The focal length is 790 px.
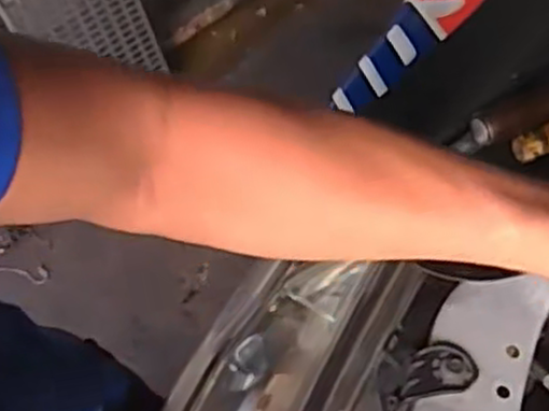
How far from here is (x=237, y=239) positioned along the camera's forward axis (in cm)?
41.1

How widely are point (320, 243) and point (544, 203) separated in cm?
11.6

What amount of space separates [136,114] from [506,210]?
0.615 ft

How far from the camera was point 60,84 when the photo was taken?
32.8 cm

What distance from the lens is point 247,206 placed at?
0.387m

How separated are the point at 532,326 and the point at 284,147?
26.8 cm

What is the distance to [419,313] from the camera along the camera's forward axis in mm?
570

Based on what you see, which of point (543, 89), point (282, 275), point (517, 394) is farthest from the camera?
point (282, 275)

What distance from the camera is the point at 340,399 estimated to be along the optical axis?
54.9 cm

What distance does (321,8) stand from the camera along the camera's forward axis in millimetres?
2166

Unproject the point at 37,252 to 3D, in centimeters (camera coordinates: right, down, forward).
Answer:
(-51.4, 10.2, 172.1)

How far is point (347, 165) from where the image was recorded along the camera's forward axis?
1.258 feet

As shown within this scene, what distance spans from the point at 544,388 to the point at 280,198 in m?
0.354

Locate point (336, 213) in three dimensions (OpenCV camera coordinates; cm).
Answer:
(3.1, 0.4, 39.3)

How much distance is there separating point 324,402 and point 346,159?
235mm

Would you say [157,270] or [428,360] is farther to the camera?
[157,270]

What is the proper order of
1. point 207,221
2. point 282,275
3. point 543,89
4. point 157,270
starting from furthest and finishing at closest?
point 157,270, point 282,275, point 543,89, point 207,221

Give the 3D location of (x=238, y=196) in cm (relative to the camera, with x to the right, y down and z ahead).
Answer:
(-1.7, -0.4, 38.1)

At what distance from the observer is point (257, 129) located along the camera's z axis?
36.5cm

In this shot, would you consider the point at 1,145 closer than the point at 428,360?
Yes

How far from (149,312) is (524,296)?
1235 millimetres

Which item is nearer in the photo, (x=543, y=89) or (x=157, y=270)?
(x=543, y=89)

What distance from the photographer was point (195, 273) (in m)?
1.728
